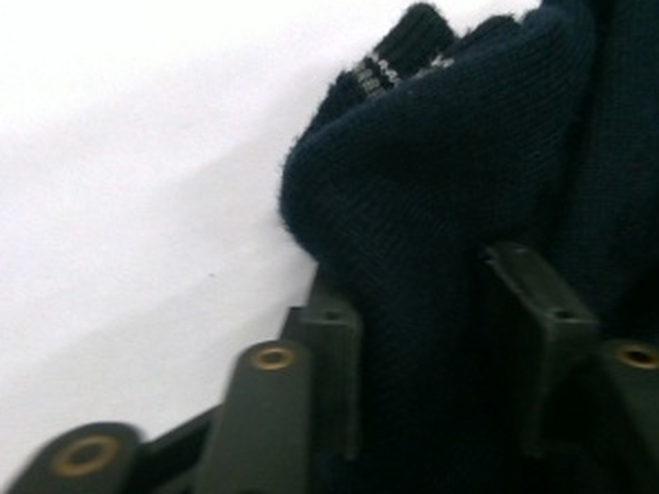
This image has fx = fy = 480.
[request] Could you work out the distance between the point at [165, 99] and the garment at [437, 210]?
(A) 0.083 m
(B) 0.137 m
(C) 0.227 m
(D) 0.377 m
[reply] (A)
[request] What distance is the garment at [437, 210] from the camera at?
(A) 0.089 m
(B) 0.184 m
[reply] (A)
[request] what is distance between the point at [217, 337] and the point at [143, 85]
(A) 0.103 m
(B) 0.072 m
(C) 0.146 m
(D) 0.051 m
[reply] (B)
[request] Tell me if the point at [346, 268] is nearer to the camera than 0.06 m.
(A) Yes
(B) No
[reply] (B)
